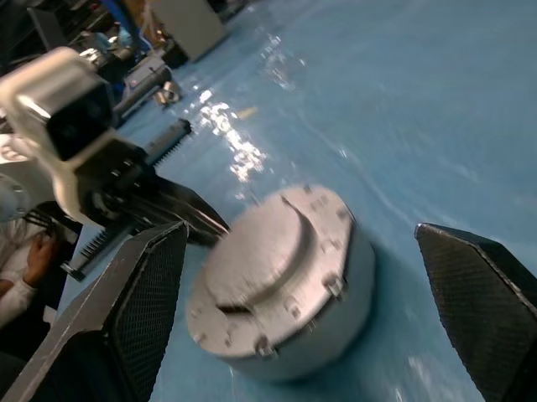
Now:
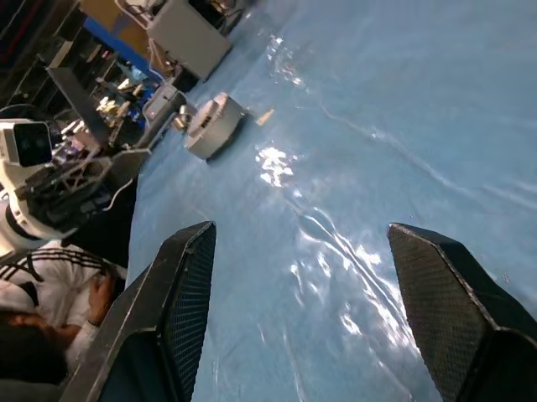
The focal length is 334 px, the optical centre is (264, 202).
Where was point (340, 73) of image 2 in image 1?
[323, 88]
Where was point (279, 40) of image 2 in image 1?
[276, 41]
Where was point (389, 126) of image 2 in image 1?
[355, 147]
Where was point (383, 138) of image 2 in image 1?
[348, 157]
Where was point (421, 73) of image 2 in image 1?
[391, 107]
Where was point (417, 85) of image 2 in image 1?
[385, 117]
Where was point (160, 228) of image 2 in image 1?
hidden
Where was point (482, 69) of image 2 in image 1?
[439, 116]
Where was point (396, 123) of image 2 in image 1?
[361, 146]
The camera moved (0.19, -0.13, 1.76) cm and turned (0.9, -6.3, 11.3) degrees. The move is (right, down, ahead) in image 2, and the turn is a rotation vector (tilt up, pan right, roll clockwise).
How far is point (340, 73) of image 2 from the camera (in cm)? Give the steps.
Same point in image 1: (323, 88)
Lens distortion: small
With the camera's turn undone = (323, 88) rotated by (-0.9, 6.3, -11.3) degrees = (337, 78)
Parallax in y = 78 - 73 = 5 px, too small to triangulate
Depth ≈ 28.9 cm
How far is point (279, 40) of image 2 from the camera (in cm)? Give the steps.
Same point in image 1: (276, 41)
Lens distortion: small
With the camera's turn undone = (276, 41) rotated by (-0.9, 6.3, -11.3) degrees = (281, 44)
Parallax in y = 44 - 40 = 4 px, too small to triangulate
Depth ≈ 48.3 cm
